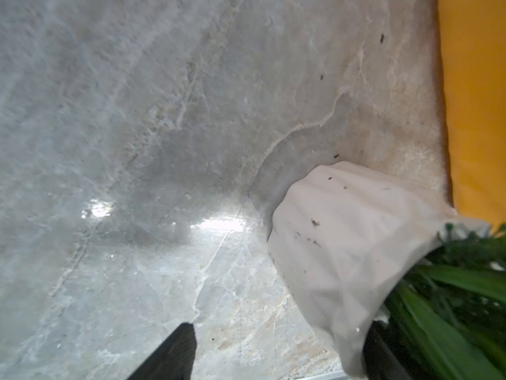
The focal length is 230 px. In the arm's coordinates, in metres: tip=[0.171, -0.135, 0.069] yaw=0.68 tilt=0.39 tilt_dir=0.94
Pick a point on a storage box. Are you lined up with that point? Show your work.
Storage box: at (486, 103)
Going straight down, the gripper lands at: (247, 255)
Error right in the picture ≈ 0.130 m
Error up in the picture ≈ 0.084 m
Picture right, in the arm's axes = (cos(yaw), sin(yaw)) = (cos(0.68), sin(0.68)) = (0.778, 0.629)
Picture up, in the arm's axes = (-sin(yaw), cos(yaw)) = (-0.629, 0.778)
Move = error right × picture right + error up × picture up = 0.130 × (0.778, 0.629) + 0.084 × (-0.629, 0.778) = (0.048, 0.147) m
Target = tip + move = (0.171, -0.135) + (0.048, 0.147) = (0.219, 0.012) m
Length of the move = √(0.048² + 0.147²) = 0.155 m
Lined up (within 0.02 m)? 0.155 ≥ 0.02, so no
